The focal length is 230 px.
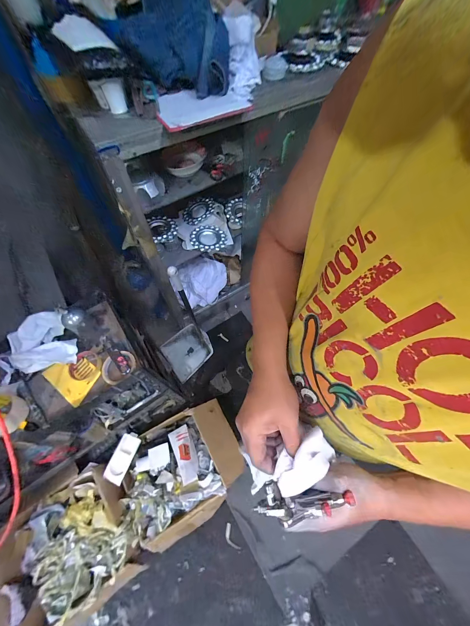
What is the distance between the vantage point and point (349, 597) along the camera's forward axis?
0.988 metres

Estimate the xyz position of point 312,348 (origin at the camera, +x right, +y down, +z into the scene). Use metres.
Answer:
(0.099, 0.046, 0.300)

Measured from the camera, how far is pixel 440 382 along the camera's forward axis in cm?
18.9

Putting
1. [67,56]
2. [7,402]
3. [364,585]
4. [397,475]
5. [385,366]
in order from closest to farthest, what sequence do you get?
[385,366] < [397,475] < [67,56] < [7,402] < [364,585]

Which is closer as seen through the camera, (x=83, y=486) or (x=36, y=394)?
(x=36, y=394)

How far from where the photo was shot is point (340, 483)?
0.916 ft

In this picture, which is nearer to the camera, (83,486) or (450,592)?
(83,486)

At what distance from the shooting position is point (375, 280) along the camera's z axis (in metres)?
0.192

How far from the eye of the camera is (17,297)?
0.934 metres

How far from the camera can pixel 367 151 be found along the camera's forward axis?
17.8 cm

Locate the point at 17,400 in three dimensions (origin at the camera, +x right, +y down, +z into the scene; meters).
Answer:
(-0.582, 0.236, 0.623)

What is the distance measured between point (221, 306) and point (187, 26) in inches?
47.71

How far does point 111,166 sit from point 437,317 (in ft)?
2.363

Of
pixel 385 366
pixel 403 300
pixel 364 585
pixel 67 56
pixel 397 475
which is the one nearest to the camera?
pixel 403 300

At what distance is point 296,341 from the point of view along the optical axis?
334mm

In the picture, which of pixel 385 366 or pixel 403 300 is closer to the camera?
pixel 403 300

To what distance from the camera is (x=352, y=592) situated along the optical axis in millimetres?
996

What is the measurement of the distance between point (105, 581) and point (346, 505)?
3.251 ft

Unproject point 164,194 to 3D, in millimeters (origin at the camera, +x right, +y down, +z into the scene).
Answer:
(-232, -391, 768)

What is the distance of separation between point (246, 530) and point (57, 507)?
30.45 inches

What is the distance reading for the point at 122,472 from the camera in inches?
36.70

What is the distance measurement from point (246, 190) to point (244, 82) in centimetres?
29.1

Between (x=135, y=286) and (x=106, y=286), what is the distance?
12.4 centimetres
